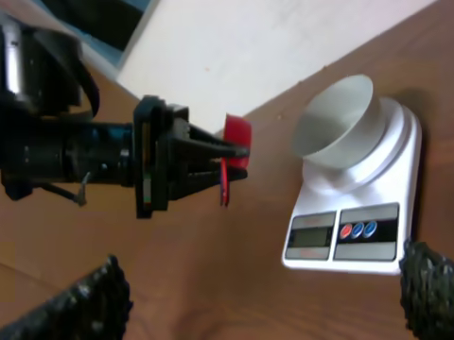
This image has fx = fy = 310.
The forward offset of the white scale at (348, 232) from the gripper's fingertips along the tool axis is 0.174 m.
The lateral offset of the white scale from the gripper fingertips is 0.090 m to the right.
